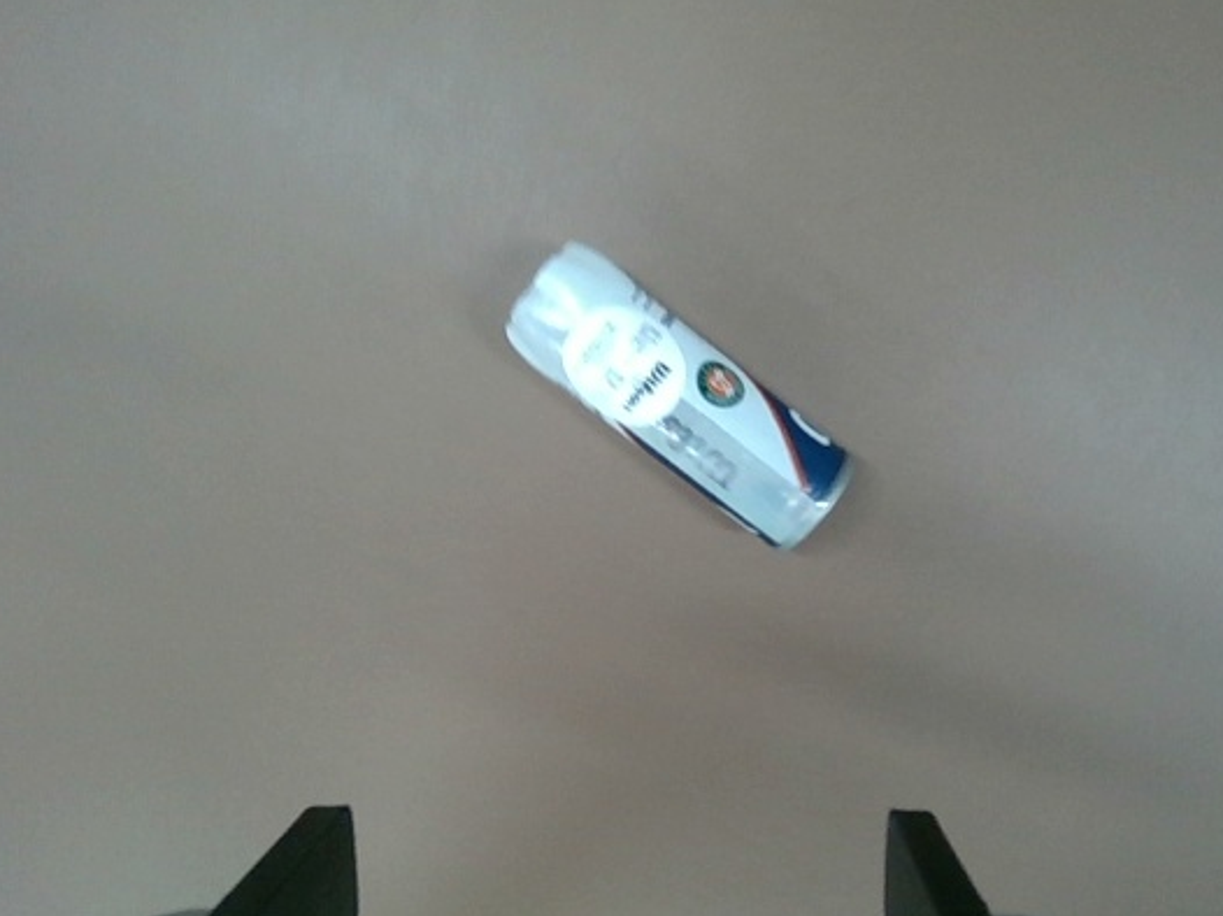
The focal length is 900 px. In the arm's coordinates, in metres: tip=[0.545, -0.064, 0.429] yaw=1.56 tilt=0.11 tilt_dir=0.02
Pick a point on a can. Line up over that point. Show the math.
Can: at (682, 426)
Going straight down, the gripper lands at: (659, 487)
Error right in the picture ≈ 0.016 m
Error up in the picture ≈ 0.046 m
Picture right, in the arm's axes = (cos(yaw), sin(yaw)) = (cos(1.56), sin(1.56)) = (0.011, 1.000)
Picture up, in the arm's axes = (-sin(yaw), cos(yaw)) = (-1.000, 0.011)
Move = error right × picture right + error up × picture up = 0.016 × (0.011, 1.000) + 0.046 × (-1.000, 0.011) = (-0.046, 0.017) m
New position = tip + move = (0.545, -0.064) + (-0.046, 0.017) = (0.499, -0.047) m
Distance to move = √((-0.046)² + 0.017²) = 0.049 m
Lined up to begin with (within 0.02 m)? 0.049 ≥ 0.02, so no
